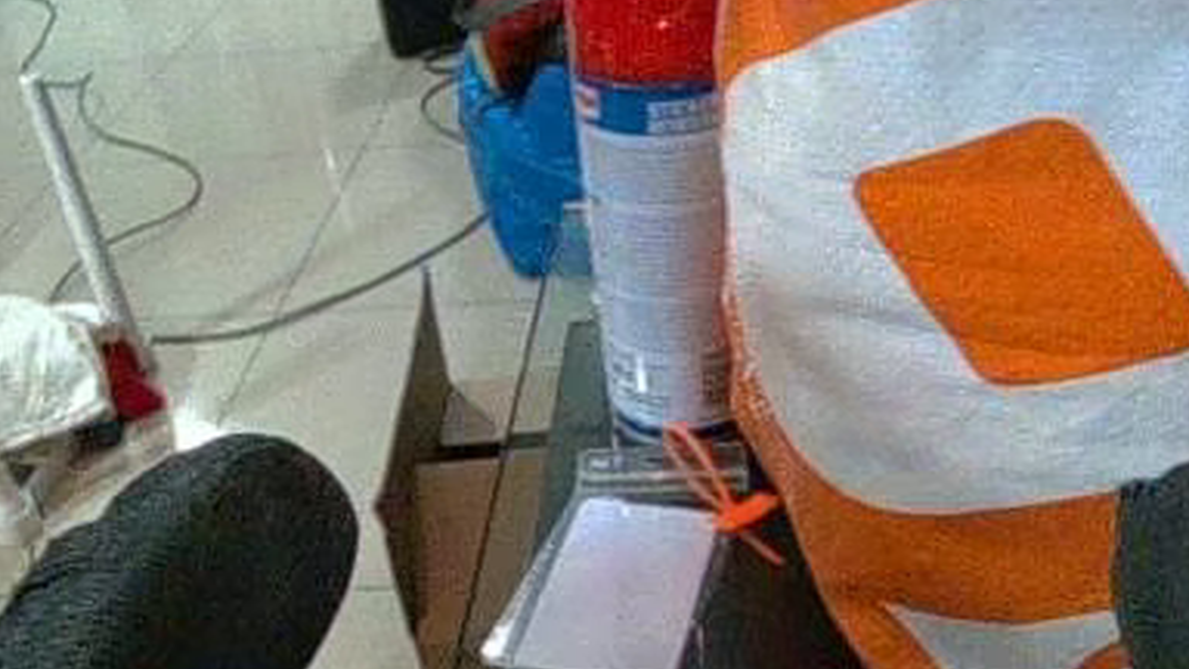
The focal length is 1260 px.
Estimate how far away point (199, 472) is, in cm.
8.6
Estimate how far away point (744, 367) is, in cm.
33.2
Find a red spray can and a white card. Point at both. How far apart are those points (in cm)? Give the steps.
Red spray can: pixel (651, 144), depth: about 38.0 cm
White card: pixel (614, 599), depth: about 39.5 cm
Gap across the image: about 14.1 cm
Depth gap = 39.5 - 38.0 = 1.5 cm
Total distance = sqrt(gap across the image^2 + depth gap^2) = sqrt(14.1^2 + 1.5^2) = 14.2 cm
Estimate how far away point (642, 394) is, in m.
0.444
